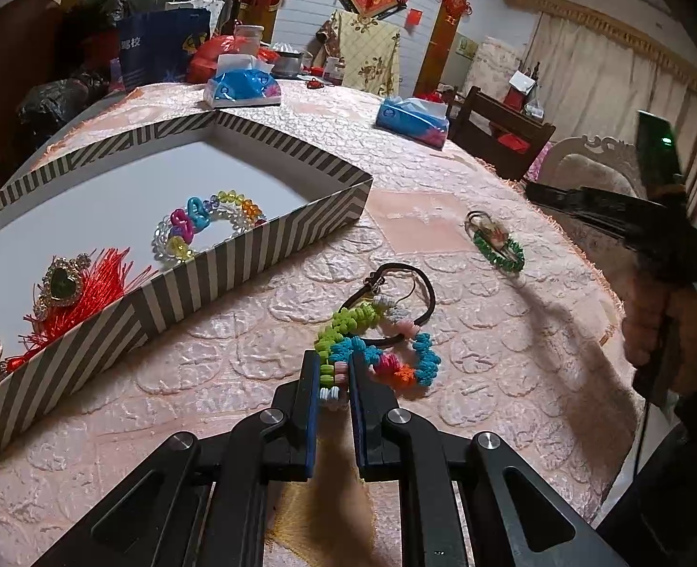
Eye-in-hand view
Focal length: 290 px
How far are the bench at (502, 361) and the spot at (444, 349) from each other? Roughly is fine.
roughly 5 centimetres
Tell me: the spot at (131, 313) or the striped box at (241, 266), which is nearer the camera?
the spot at (131, 313)
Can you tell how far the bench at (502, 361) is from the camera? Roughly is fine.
roughly 17 centimetres
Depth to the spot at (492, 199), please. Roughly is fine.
roughly 37 centimetres
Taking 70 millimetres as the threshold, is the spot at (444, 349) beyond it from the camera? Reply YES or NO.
YES
